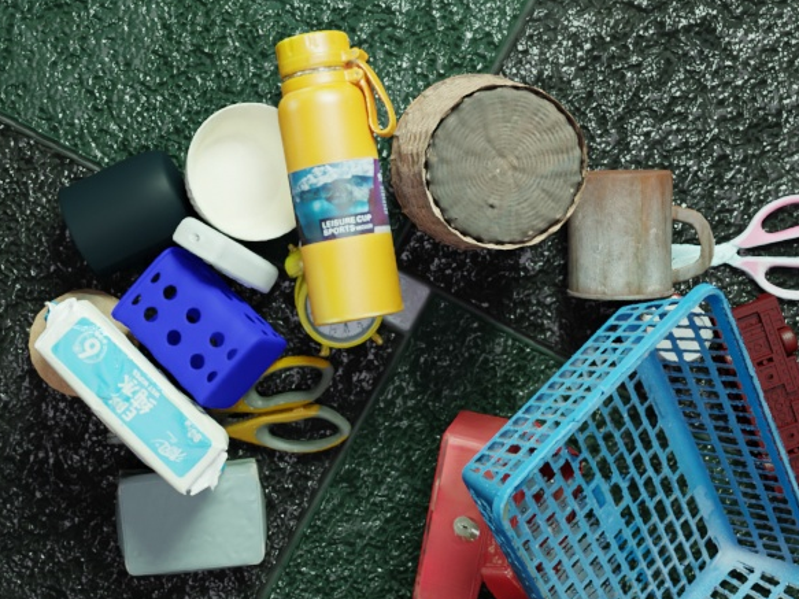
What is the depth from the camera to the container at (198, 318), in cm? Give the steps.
Opposite edges: (139, 276), (254, 386)
Physical size parallel to the image plane ≈ 13.6 cm
Size in pixels = √((254 - 139)² + (386 - 276)²) = 159 px
Focal length ≈ 1260 px
Distance = focal length · physical size / size in pixels = 1260 · 13.6 / 159 = 107.8 cm
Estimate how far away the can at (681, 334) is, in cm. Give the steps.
Opposite edges: (710, 316), (667, 362)
Physical size parallel to the image plane ≈ 5.4 cm
Size in pixels = √((710 - 667)² + (362 - 316)²) = 63 px
Distance = focal length · physical size / size in pixels = 1260 · 5.4 / 63 = 108.0 cm
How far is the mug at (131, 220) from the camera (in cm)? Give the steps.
Opposite edges: (70, 236), (184, 187)
Physical size parallel to the image plane ≈ 10.7 cm
Size in pixels = √((184 - 70)² + (236 - 187)²) = 124 px
Distance = focal length · physical size / size in pixels = 1260 · 10.7 / 124 = 108.7 cm
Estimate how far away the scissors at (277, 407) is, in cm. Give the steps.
Opposite edges: (223, 421), (349, 421)
Physical size parallel to the image plane ≈ 11.3 cm
Size in pixels = 349 - 223 = 126 px
Distance = focal length · physical size / size in pixels = 1260 · 11.3 / 126 = 113.0 cm
